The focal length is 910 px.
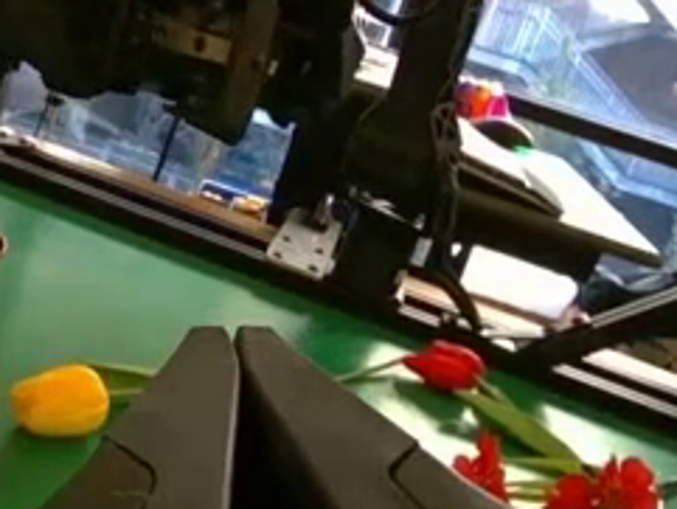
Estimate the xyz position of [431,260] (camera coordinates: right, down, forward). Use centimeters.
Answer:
(7.1, 0.4, 77.5)

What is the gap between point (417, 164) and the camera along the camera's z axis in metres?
0.688

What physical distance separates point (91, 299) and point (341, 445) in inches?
21.49

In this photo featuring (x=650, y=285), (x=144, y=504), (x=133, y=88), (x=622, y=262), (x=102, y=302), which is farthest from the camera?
(x=622, y=262)

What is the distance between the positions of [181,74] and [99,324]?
0.853 ft

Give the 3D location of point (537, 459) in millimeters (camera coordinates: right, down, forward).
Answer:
(120, 128, 615)

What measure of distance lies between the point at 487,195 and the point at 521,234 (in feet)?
0.207

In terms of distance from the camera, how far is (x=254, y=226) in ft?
2.696

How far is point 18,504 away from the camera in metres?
0.367

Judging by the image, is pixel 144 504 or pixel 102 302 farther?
pixel 102 302

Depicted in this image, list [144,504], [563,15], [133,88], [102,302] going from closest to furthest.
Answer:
[144,504], [133,88], [102,302], [563,15]

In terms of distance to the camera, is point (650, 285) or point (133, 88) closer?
point (133, 88)

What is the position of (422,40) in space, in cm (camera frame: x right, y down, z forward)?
(5.5, -14.6, 64.2)

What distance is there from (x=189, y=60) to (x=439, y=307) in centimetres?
47.5

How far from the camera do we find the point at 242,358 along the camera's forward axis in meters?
0.095

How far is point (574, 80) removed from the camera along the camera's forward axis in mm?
3045

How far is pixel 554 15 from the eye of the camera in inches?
117.12

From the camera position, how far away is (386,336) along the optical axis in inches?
28.84

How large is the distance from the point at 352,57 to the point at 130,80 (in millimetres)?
168

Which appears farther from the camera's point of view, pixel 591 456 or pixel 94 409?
pixel 591 456

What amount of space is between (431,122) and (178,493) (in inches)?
24.28

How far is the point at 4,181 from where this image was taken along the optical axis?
74.2 cm

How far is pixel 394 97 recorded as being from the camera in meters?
0.663
